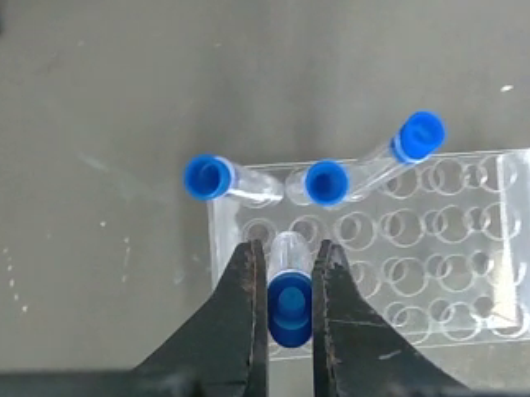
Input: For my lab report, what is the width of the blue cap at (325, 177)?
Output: ~1.4cm
